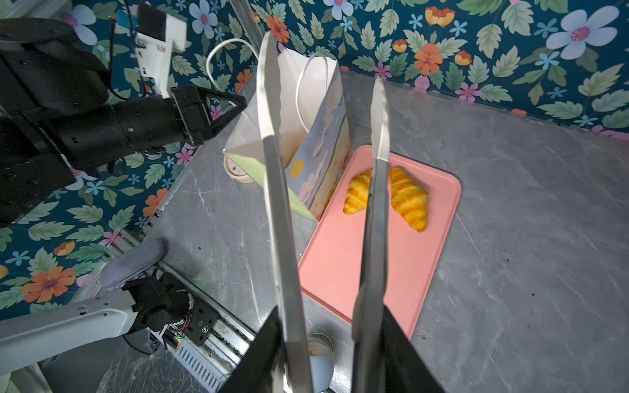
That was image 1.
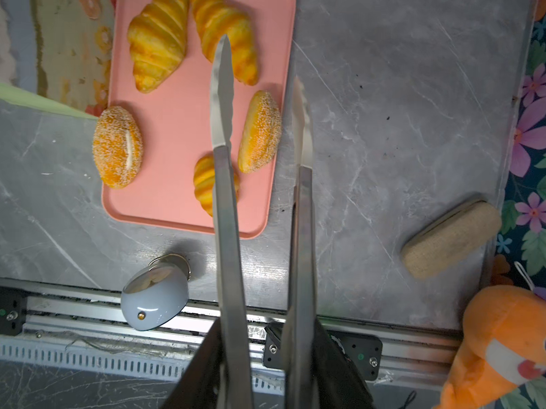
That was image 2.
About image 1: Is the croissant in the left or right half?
Right.
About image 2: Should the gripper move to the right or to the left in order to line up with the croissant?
Left.
